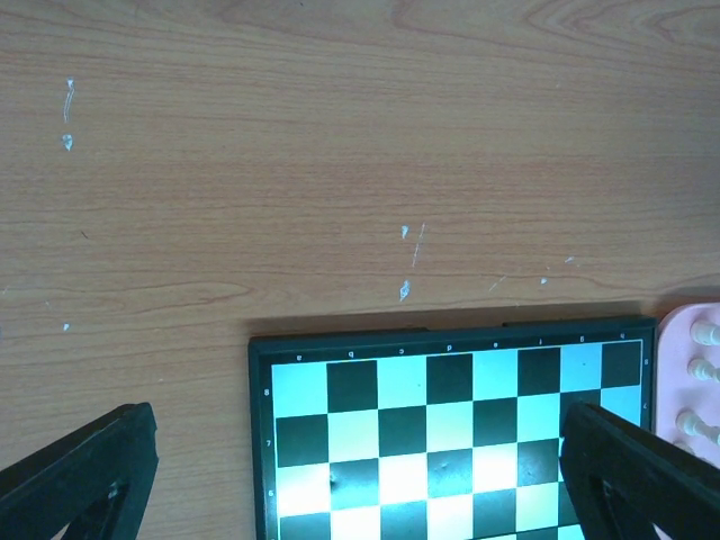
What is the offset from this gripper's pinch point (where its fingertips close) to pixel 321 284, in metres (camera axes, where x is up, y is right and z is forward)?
(0.027, -0.023, 0.184)

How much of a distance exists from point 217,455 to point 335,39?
0.269 meters

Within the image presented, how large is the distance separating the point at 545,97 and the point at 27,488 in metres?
0.330

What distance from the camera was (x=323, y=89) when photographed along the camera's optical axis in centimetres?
27.2

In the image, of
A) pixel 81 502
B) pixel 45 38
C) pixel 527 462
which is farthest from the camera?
pixel 527 462

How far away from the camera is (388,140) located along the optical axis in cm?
28.1

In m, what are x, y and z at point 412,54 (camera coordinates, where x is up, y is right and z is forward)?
(0.140, 0.036, 0.280)

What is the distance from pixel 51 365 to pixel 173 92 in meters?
0.175

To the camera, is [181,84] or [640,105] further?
[640,105]

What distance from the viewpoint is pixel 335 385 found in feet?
0.881

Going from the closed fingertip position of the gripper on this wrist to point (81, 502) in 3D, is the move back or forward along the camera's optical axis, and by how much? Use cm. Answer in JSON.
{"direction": "back", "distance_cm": 2.4}

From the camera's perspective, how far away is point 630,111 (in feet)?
1.016

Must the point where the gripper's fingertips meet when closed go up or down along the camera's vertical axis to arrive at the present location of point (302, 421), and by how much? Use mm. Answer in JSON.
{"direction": "down", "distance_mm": 56}

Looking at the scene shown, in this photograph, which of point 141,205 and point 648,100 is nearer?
point 141,205

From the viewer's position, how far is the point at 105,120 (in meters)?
0.252

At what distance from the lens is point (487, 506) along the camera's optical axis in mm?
291

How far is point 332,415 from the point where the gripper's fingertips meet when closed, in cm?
18.3

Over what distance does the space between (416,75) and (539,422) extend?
243 millimetres

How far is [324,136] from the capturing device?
274 mm

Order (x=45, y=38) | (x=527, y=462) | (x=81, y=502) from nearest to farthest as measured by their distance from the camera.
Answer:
(x=81, y=502)
(x=45, y=38)
(x=527, y=462)

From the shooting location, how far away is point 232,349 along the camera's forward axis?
272mm

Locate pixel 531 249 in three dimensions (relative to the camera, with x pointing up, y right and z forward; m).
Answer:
(0.016, 0.122, 0.303)

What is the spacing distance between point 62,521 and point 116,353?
218 mm

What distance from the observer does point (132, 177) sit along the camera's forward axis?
0.841 feet

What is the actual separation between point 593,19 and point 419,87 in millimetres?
136

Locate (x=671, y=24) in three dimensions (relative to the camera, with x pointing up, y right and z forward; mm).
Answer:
(177, 224, 310)

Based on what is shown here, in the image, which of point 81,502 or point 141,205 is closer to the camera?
point 81,502
